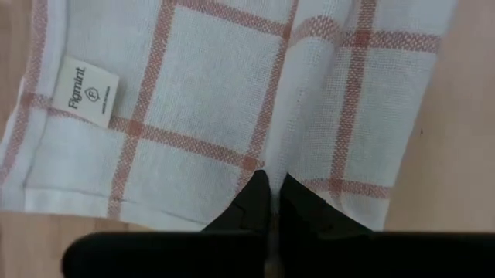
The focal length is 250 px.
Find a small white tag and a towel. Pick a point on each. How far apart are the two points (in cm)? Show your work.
Small white tag: at (87, 83), depth ~ 11.7 cm
Towel: at (272, 85), depth ~ 12.0 cm
Offset in the image plane ~ 8.8 cm
Depth offset = 12.0 - 11.7 = 0.3 cm
Total distance = sqrt(offset in the image plane**2 + depth offset**2) = sqrt(8.8**2 + 0.3**2) = 8.8 cm
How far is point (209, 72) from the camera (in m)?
0.120
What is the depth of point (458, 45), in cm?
12.2
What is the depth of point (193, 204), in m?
0.124
